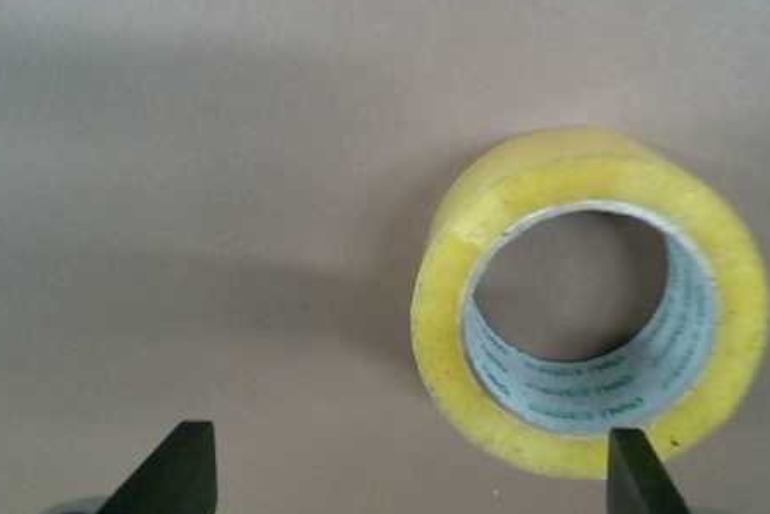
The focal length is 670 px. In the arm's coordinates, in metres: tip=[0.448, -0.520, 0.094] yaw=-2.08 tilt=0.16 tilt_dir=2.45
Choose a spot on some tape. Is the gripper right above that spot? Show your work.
Tape: pixel (674, 383)
Where the gripper would land: (425, 376)
Error right in the picture: about 0.082 m
Error up in the picture: about -0.011 m
Picture right, in the arm's axes = (cos(yaw), sin(yaw)) = (cos(-2.08), sin(-2.08)) = (-0.487, -0.873)
Picture up, in the arm's axes = (-sin(yaw), cos(yaw)) = (0.873, -0.487)
Move = error right * picture right + error up * picture up = 0.082 * (-0.487, -0.873) + (-0.011) * (0.873, -0.487) = (-0.050, -0.066) m
Target = tip + move = (0.448, -0.520) + (-0.050, -0.066) = (0.398, -0.586) m
Length of the move = sqrt((-0.050)^2 + (-0.066)^2) = 0.083 m
Lined up (within 0.02 m)? 0.083 >= 0.02, so no
